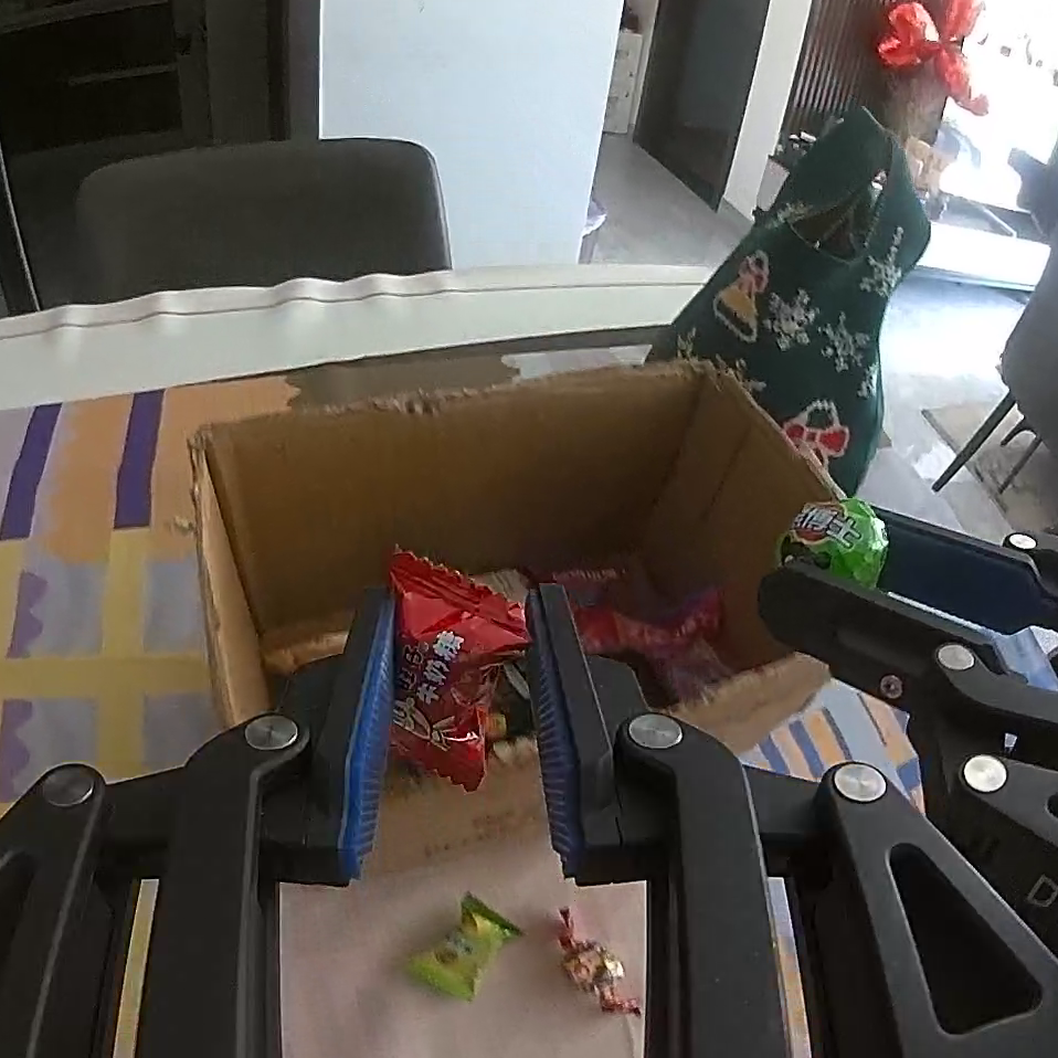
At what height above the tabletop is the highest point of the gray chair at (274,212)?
It reaches 9.7 centimeters.
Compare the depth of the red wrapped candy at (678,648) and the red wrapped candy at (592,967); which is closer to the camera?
The red wrapped candy at (592,967) is in front.
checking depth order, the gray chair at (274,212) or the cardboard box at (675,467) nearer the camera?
The nearer one is the cardboard box.
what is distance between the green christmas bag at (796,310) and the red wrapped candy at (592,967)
It's about 35.8 centimeters.
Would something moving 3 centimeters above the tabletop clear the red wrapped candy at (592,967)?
Yes
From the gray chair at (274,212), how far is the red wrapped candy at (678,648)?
Straight line: 51.5 centimeters.
